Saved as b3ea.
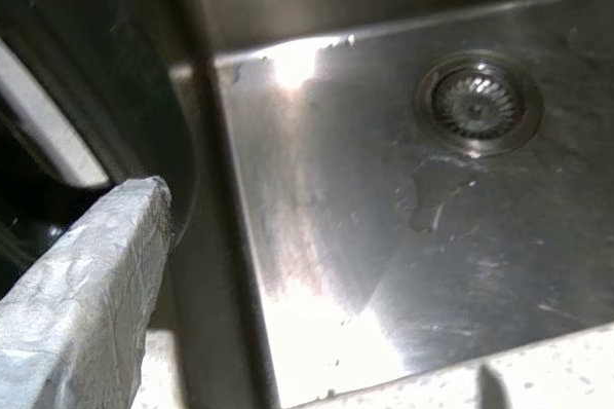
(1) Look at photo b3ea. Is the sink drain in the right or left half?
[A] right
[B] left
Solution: A
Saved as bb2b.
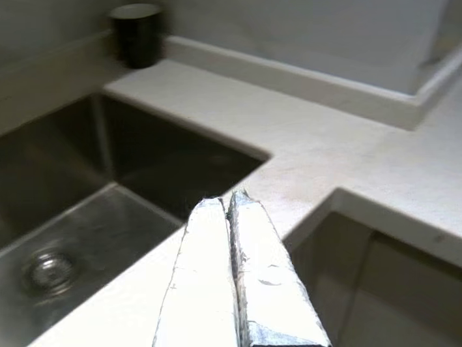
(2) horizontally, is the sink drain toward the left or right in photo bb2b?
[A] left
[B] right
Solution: A
